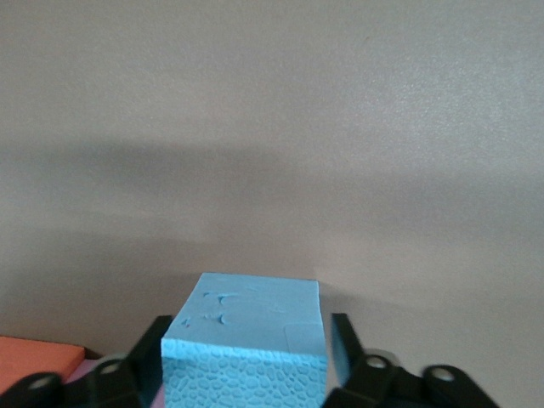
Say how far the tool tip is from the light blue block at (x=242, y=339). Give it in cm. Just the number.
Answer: 5.1
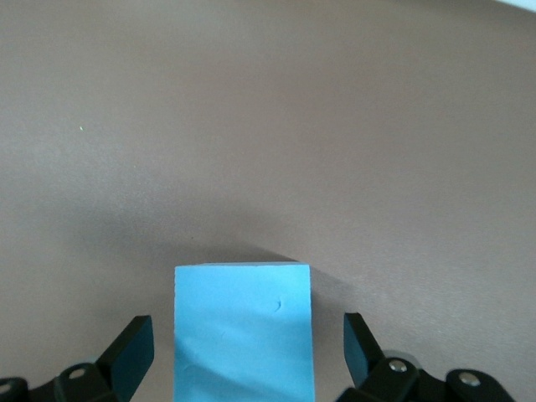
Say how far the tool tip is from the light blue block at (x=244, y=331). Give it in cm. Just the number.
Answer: 3.2
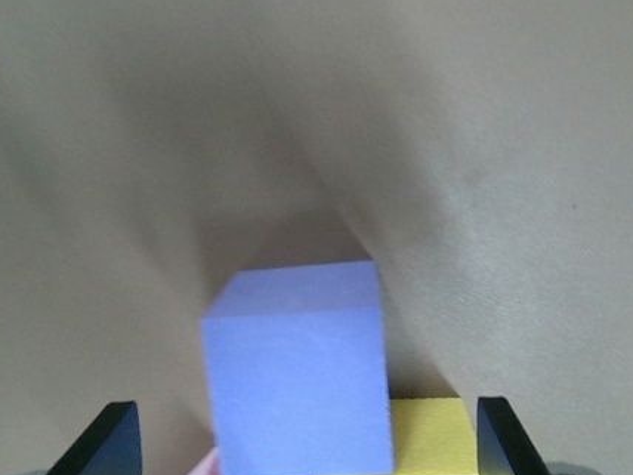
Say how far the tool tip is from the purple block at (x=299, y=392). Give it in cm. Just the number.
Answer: 2.2
